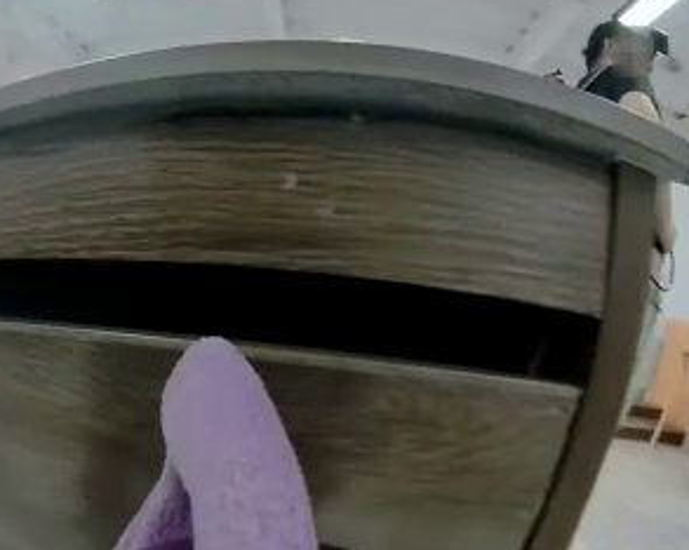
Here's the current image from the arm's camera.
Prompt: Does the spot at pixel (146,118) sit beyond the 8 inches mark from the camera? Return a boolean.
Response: false

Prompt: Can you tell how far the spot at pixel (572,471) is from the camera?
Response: Estimated at 4.4 inches.

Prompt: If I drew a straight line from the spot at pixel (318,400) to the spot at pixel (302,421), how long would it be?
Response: It's about 0.3 inches.

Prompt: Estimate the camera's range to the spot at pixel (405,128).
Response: Somewhere near 4.7 inches.

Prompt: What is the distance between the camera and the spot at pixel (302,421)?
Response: About 4.0 inches.

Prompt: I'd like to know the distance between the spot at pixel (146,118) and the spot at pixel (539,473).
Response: Straight line: 7.2 inches.

